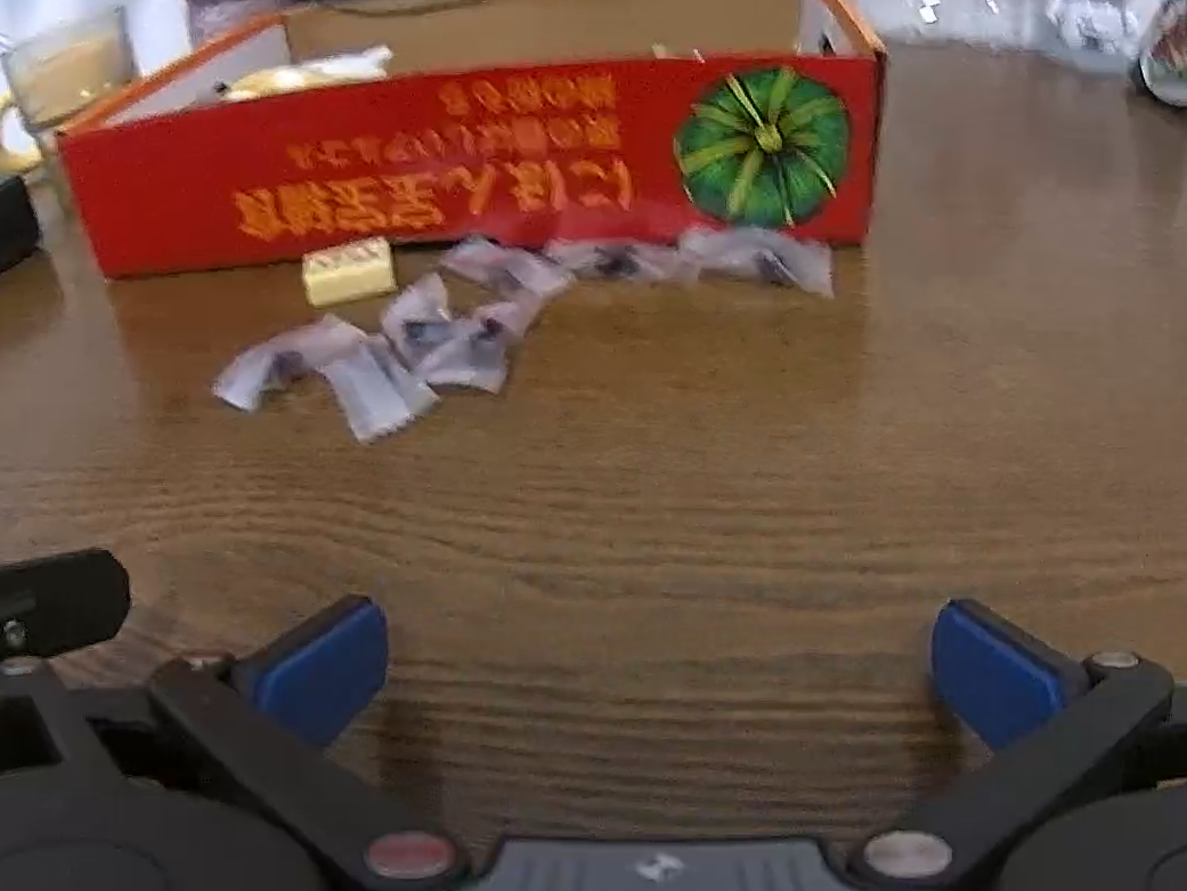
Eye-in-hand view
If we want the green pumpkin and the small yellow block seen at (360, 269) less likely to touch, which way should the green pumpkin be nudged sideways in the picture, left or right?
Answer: right
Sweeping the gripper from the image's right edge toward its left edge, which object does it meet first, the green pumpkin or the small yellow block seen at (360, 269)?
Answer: the green pumpkin
